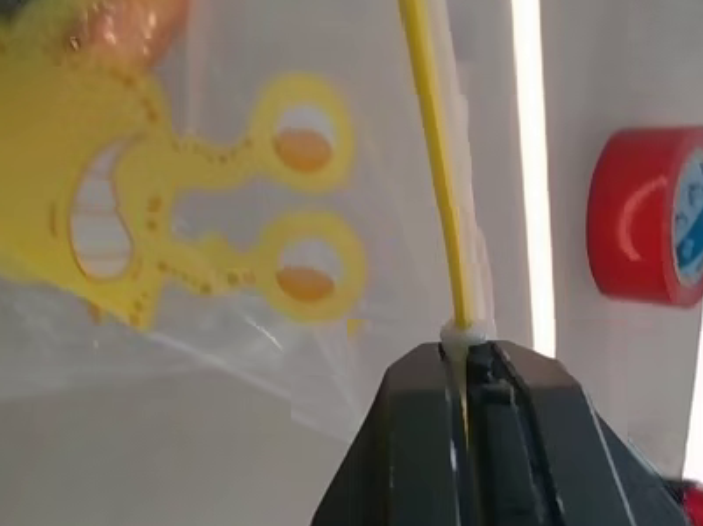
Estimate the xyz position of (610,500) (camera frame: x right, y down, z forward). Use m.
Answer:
(0.023, 0.021, 0.060)

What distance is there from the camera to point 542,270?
386 mm

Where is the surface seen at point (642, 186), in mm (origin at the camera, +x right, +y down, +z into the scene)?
(175, -46, 405)

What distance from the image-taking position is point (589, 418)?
6.9 centimetres

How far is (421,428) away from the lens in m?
0.07

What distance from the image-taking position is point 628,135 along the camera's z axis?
16.82 inches

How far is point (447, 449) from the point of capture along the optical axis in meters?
0.07

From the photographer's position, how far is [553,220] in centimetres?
38.9

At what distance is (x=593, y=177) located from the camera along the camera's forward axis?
42.3cm

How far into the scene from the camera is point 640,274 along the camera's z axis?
0.41 m

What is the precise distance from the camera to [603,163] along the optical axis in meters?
0.42

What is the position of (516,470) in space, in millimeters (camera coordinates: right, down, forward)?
(16, 20, 64)
